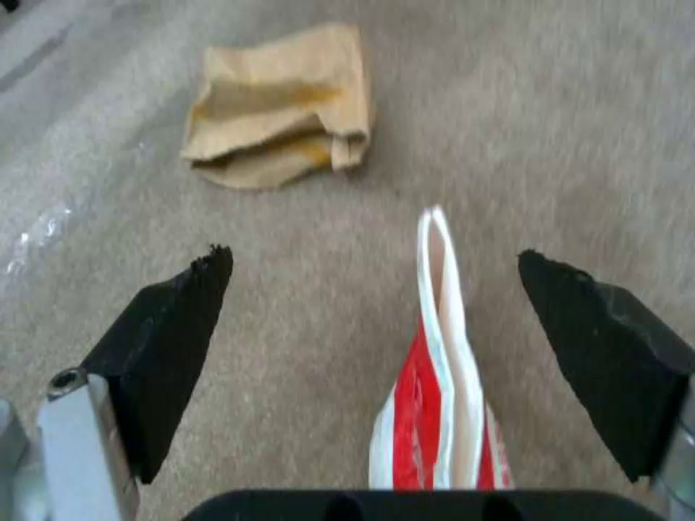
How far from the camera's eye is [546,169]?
0.251 m

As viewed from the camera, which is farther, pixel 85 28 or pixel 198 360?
pixel 85 28

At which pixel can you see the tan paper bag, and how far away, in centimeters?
[282, 108], 28.8 centimeters

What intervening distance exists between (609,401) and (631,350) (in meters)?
0.013

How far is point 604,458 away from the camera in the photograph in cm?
18.1

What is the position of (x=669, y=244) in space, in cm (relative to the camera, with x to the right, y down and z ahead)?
(19.2, -0.8, 21.1)

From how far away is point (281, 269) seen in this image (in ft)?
0.913

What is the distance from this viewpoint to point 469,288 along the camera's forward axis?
0.766ft

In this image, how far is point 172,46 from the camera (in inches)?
17.84

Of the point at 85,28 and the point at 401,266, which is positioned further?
the point at 85,28

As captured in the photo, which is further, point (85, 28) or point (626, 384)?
point (85, 28)

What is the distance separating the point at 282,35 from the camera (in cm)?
39.8

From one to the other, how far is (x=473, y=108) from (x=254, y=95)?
0.180 metres

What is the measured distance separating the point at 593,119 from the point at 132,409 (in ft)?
1.004

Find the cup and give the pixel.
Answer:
(438, 405)

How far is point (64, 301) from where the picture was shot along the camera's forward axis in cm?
32.7

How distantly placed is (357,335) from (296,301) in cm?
5.3

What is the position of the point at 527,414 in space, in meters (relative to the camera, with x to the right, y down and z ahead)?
(0.100, 0.064, 0.197)

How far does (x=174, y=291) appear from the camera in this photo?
92mm
